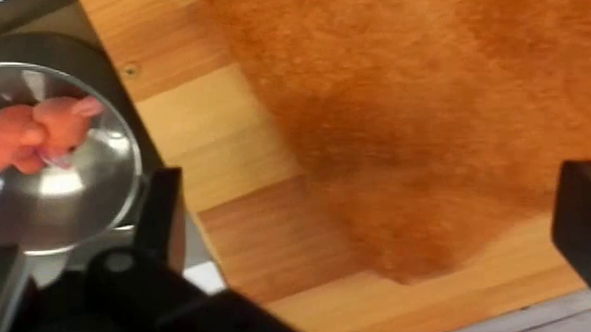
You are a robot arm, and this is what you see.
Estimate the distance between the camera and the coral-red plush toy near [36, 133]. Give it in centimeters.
about 35.9 centimeters
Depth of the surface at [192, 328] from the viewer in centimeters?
about 9.1 centimeters
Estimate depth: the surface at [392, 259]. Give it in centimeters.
about 30.4 centimeters
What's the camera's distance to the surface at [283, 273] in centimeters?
about 33.1 centimeters
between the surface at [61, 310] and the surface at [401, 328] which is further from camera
the surface at [401, 328]
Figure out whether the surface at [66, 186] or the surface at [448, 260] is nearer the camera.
the surface at [448, 260]
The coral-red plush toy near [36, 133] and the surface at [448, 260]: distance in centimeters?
about 21.9 centimeters
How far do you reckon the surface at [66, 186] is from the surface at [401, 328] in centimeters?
about 19.8 centimeters
